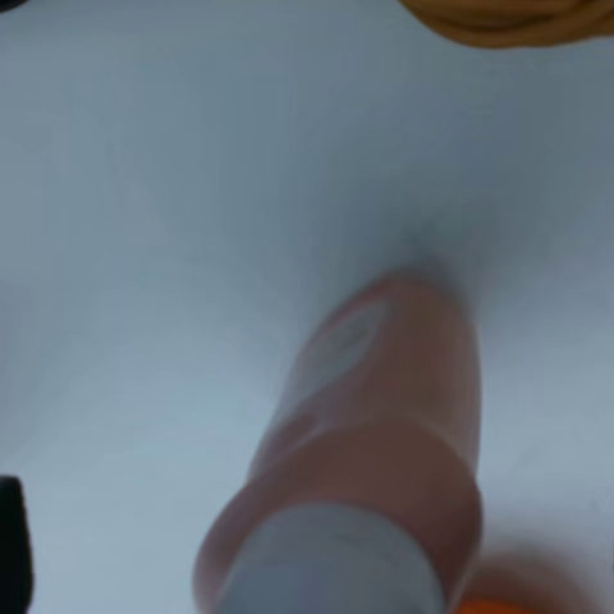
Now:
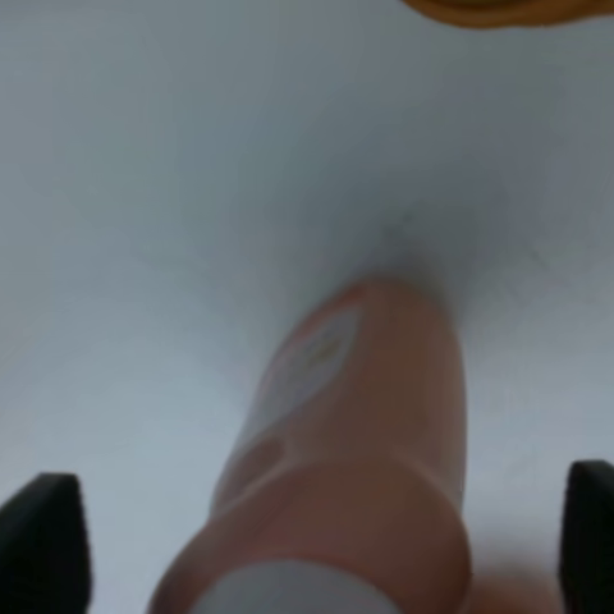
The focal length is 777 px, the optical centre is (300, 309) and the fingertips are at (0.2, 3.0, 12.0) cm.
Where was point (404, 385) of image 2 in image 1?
[421, 367]
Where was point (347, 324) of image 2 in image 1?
[373, 315]
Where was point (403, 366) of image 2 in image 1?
[420, 350]
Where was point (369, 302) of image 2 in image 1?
[393, 295]
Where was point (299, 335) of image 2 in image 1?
[327, 328]
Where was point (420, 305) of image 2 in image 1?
[438, 297]
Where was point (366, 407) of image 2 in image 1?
[385, 384]
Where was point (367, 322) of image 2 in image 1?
[391, 312]
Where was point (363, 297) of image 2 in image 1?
[388, 291]
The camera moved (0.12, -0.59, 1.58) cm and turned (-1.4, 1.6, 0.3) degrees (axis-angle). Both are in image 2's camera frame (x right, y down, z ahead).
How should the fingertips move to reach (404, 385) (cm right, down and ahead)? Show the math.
In image 1: (421, 367)
Lens distortion: small
With the camera's turn undone = (421, 367) rotated by (1.4, -1.6, -0.3) degrees = (399, 347)
Disparity in y = 347 - 385 = -38 px
Pixels from centre = 347 - 309 = 38 px
Depth = (focal length * move down - pixels from centre * move ahead) / disparity = (777 * (-0.59) - 38 * 1.58) / (-38) = (-458.43 - 60.04) / (-38) = -518.47 / (-38) = 13.6 cm
Right of the camera = (x - centre x) * depth / focal length = (404 - 300) * 13.6 / 777 = 1.8 cm
Down from the camera = (y - centre y) * depth / focal length = (385 - 309) * 13.6 / 777 = 1.3 cm
From the fingertips = (right, down, depth) - fingertips = (1.8, 1.3, 13.6) - (0.2, 3.0, 12.0) = (1.6, -1.7, 1.6) cm
Between the fingers? no
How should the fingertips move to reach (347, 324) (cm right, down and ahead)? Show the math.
In image 1: (373, 315)
Lens distortion: small
With the camera's turn undone = (373, 315) rotated by (1.4, -1.6, -0.3) degrees = (351, 296)
Disparity in y = 296 - 324 = -28 px
Pixels from centre = 296 - 309 = -13 px
Depth = (focal length * move down - pixels from centre * move ahead) / disparity = (777 * (-0.59) - (-13) * 1.58) / (-28) = (-458.43 - (-20.54)) / (-28) = -437.89 / (-28) = 15.6 cm
Right of the camera = (x - centre x) * depth / focal length = (347 - 300) * 15.6 / 777 = 0.9 cm
Down from the camera = (y - centre y) * depth / focal length = (324 - 309) * 15.6 / 777 = 0.3 cm
From the fingertips = (right, down, depth) - fingertips = (0.9, 0.3, 15.6) - (0.2, 3.0, 12.0) = (0.7, -2.7, 3.6) cm
Between the fingers? no
